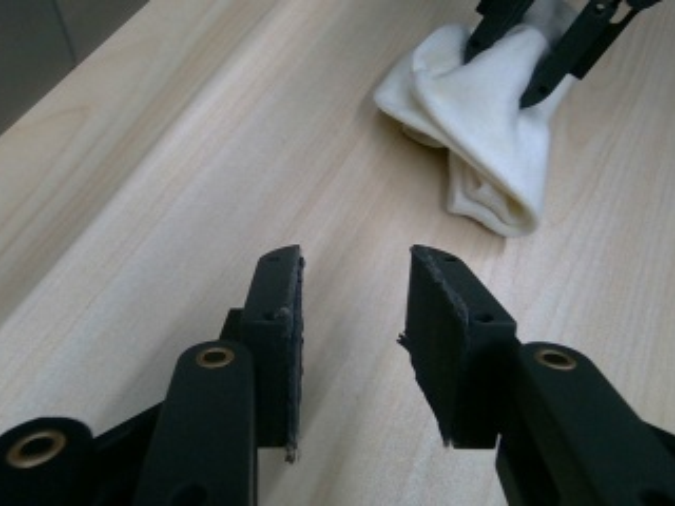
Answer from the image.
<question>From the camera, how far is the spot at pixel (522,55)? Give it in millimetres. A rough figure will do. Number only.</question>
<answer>157</answer>
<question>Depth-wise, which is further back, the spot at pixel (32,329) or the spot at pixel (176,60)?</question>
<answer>spot at pixel (176,60)</answer>
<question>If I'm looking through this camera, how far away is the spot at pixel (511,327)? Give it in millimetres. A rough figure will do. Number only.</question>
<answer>73</answer>
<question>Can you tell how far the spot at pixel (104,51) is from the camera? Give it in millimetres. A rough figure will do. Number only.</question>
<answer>168</answer>
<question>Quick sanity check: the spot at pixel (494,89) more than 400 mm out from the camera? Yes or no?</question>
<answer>No</answer>
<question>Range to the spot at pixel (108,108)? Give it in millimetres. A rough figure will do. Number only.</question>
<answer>159</answer>
